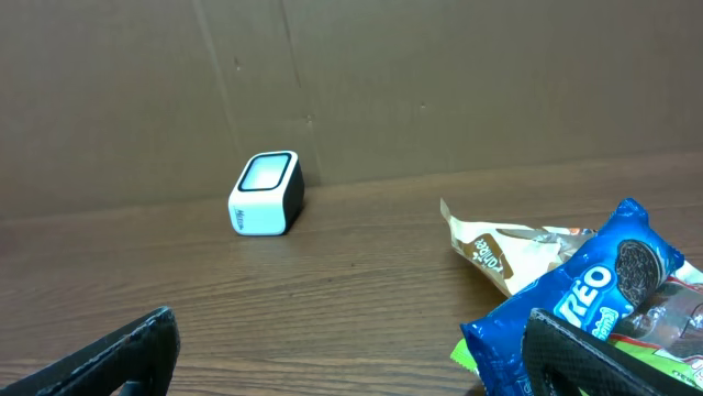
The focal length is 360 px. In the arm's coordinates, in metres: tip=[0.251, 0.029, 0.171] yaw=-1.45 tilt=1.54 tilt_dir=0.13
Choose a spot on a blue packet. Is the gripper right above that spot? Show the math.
Blue packet: pixel (597, 287)
Going straight down, the gripper lands: below the image
Error right in the image ≈ 0.141 m
Error up in the image ≈ 0.105 m
Image right, in the arm's axes = (cos(yaw), sin(yaw)) = (cos(-1.45), sin(-1.45)) = (0.121, -0.993)
Image up, in the arm's axes = (-sin(yaw), cos(yaw)) = (0.993, 0.121)
Move = error right · image right + error up · image up = 0.141 · (0.121, -0.993) + 0.105 · (0.993, 0.121) = (0.121, -0.127) m
Goal = tip + move = (0.251, 0.029) + (0.121, -0.127) = (0.372, -0.098) m
Length of the move = √(0.121² + (-0.127)²) = 0.175 m
Lined up (within 0.02 m)? 0.175 ≥ 0.02, so no
